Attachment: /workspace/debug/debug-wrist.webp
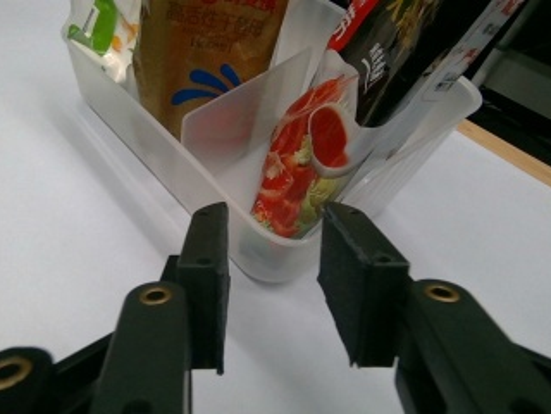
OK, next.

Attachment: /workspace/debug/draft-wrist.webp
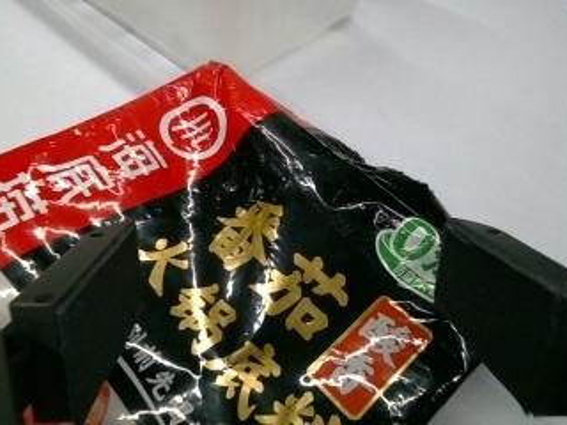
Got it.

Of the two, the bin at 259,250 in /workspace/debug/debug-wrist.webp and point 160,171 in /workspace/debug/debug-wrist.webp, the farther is point 160,171 in /workspace/debug/debug-wrist.webp.
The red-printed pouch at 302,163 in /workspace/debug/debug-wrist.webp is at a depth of 179 millimeters.
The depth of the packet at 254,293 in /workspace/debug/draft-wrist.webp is 109 millimeters.
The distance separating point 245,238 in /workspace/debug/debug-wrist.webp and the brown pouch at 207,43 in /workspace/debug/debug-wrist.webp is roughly 105 millimeters.
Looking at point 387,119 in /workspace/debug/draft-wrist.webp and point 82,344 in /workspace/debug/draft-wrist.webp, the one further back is point 387,119 in /workspace/debug/draft-wrist.webp.
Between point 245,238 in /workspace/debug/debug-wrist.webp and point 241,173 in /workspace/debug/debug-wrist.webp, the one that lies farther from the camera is point 241,173 in /workspace/debug/debug-wrist.webp.
